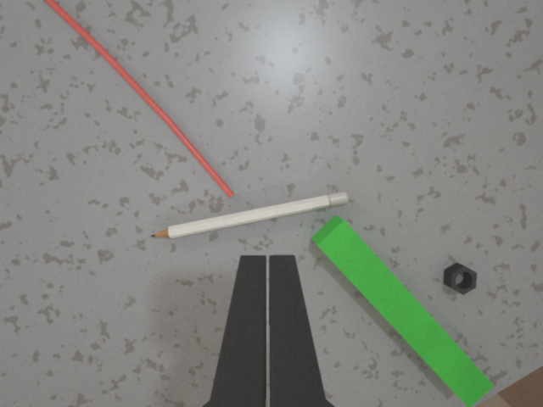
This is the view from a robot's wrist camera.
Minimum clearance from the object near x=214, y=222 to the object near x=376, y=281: 0.6 centimetres
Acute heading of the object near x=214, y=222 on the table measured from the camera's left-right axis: 11 deg
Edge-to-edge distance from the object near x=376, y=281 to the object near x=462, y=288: 2.1 centimetres
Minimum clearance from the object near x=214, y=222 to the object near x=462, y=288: 7.8 centimetres
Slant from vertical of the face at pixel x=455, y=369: 90 deg
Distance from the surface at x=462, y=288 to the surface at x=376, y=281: 6.1 centimetres
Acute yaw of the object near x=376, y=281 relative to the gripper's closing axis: 47 deg
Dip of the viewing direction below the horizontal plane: 83 deg
